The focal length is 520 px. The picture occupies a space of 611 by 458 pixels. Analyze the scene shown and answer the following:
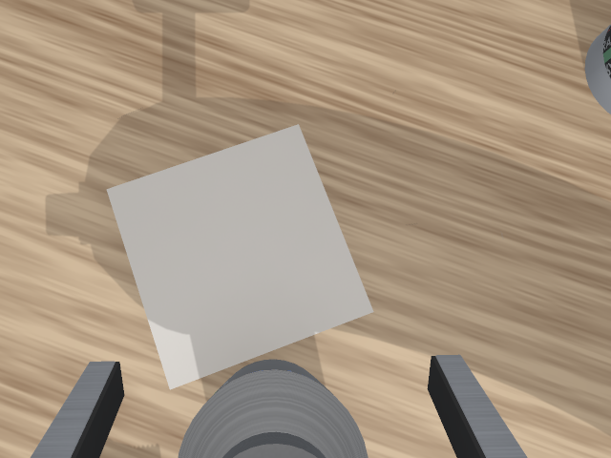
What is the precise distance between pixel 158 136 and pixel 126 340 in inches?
3.82

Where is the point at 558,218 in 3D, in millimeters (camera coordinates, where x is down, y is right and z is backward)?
(-5, 122, -254)

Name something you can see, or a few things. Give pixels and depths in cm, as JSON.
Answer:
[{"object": "tile", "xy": [237, 255], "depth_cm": 23.5}, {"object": "bottle", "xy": [273, 418], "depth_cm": 12.4}]

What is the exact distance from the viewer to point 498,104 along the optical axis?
0.264 meters

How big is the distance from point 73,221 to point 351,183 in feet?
0.434

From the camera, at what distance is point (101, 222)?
23.9 centimetres

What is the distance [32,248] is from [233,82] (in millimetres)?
124

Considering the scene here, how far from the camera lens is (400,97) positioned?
0.262 meters

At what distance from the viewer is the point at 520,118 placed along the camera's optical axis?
264mm

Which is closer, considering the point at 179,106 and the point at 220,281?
the point at 220,281

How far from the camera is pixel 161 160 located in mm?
247

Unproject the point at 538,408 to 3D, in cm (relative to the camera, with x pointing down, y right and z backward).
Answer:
(8.0, 10.4, -23.5)

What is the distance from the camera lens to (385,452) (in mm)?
227

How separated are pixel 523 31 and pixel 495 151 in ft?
0.225

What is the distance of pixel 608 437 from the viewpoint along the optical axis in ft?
0.770

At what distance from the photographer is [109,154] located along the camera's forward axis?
246 mm
